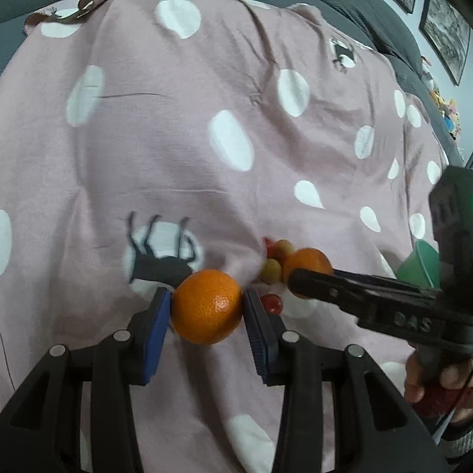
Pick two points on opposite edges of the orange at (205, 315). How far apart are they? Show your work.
Physical size ≈ 4.2 cm
Edges: (205, 344), (207, 269)
Size in the image = sqrt((207 - 205)^2 + (344 - 269)^2) = 75 px
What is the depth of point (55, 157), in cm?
17.4
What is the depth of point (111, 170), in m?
0.18
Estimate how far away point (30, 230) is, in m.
0.16
